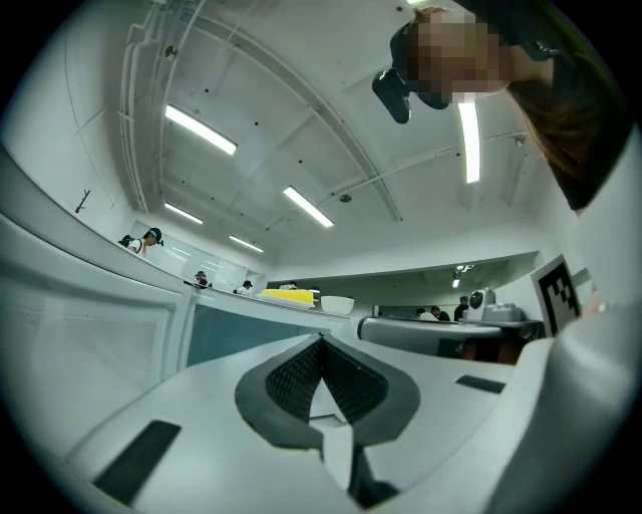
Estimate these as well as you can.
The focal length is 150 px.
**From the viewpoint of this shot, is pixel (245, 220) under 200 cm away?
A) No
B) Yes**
A

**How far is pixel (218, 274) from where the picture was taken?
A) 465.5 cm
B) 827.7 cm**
A

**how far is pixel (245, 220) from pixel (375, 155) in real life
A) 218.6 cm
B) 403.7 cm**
B

